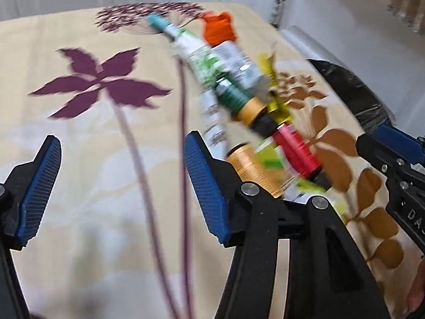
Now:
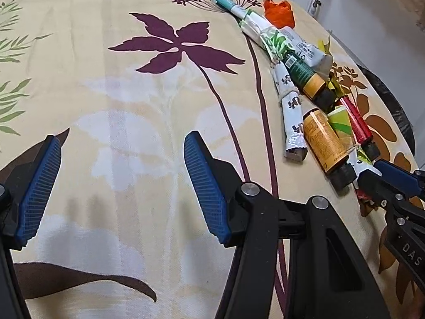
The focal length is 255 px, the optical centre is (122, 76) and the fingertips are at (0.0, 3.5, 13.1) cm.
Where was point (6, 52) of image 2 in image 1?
out of view
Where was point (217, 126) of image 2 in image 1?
[125, 172]
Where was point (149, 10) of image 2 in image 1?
[78, 43]
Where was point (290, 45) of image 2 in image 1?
[223, 66]
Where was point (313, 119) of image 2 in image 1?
[238, 157]
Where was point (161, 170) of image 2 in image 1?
[63, 219]
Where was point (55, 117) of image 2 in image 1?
out of view
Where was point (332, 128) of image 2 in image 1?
[261, 165]
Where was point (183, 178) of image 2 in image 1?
[82, 227]
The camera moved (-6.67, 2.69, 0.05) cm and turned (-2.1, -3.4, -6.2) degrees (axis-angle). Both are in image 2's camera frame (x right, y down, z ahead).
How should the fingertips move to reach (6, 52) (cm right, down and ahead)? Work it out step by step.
Same point in image 1: out of view, so can't triangulate
Depth by eye ≈ 24.7 cm
Right of the camera ≈ -12.1 cm
Down from the camera ≈ -2.4 cm
From the fingertips = (right, down, depth) - fingertips = (-12.1, -2.4, 24.7) - (0.0, 3.5, 13.1) = (-12.1, -5.9, 11.6) cm
Between the fingers? no
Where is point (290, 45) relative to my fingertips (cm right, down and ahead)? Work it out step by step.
Same point in image 1: (223, 66)
Lens distortion: too large to triangulate
Depth by eye ≈ 23.0 cm
Right of the camera ≈ 18.1 cm
Down from the camera ≈ -3.3 cm
From the fingertips = (right, down, depth) - fingertips = (18.1, -3.3, 23.0) - (0.0, 3.5, 13.1) = (18.1, -6.8, 9.9) cm
Between the fingers? no
